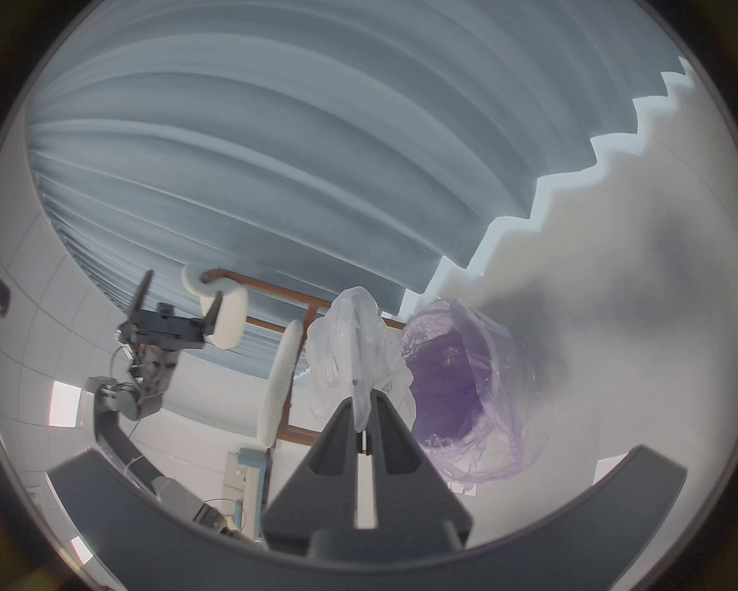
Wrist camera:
* **estimated depth of the spot at pixel column 219, row 247:** 580 mm
* **distance from camera to the spot at pixel column 489, row 177:** 354 mm
* **the spot at pixel column 427, row 176 ↔ the spot at pixel column 489, row 177 distance:** 142 mm
* **the spot at pixel column 427, row 176 camera distance:** 420 mm
* **d_depth(the spot at pixel column 286, row 264, the spot at pixel column 527, row 426):** 375 mm
